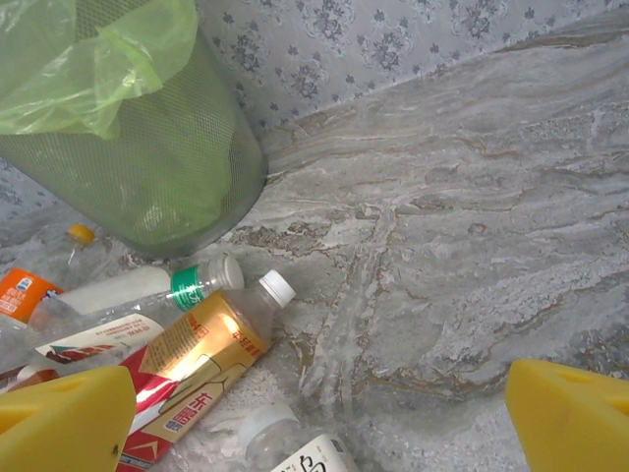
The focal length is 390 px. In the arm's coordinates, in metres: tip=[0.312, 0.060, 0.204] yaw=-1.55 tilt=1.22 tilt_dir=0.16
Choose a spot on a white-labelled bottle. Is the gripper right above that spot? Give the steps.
White-labelled bottle: at (278, 444)
Where the gripper would land: below the image
Gap right in the image ≈ -0.086 m
Gap up in the image ≈ 0.031 m
Image right, in the arm's axes = (cos(yaw), sin(yaw)) = (cos(-1.55), sin(-1.55)) = (0.021, -1.000)
Image up, in the arm's axes = (-sin(yaw), cos(yaw)) = (1.000, 0.021)
Move = gap right · image right + gap up · image up = -0.086 · (0.021, -1.000) + 0.031 · (1.000, 0.021) = (0.029, 0.087) m
Goal = tip + move = (0.312, 0.060) + (0.029, 0.087) = (0.341, 0.147) m
Length of the move = √(0.029² + 0.087²) = 0.092 m
Lined up (within 0.02 m)? 0.092 ≥ 0.02, so no
